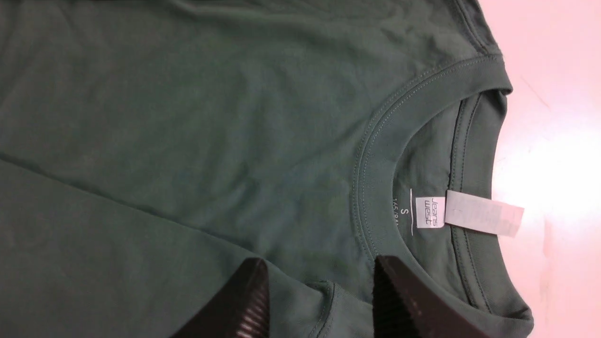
* **measured depth of the longer blank tag @ <484, 214> (cm):** 27.7
* **measured depth of the small label @ <429, 213> (cm):** 27.8
* **measured depth of the spot at pixel <254, 280> (cm):** 9.9
* **measured depth of the whole neckline @ <380, 187> (cm):** 28.1
* **measured depth of the spot at pixel <385, 156> (cm):** 28.4
